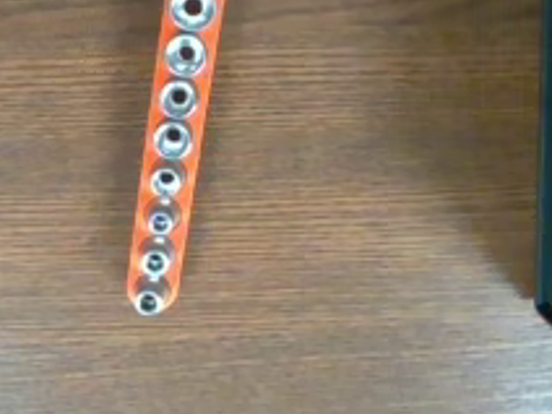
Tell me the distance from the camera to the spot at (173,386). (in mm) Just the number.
289

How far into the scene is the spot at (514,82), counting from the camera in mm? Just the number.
273

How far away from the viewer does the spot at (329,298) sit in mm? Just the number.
285

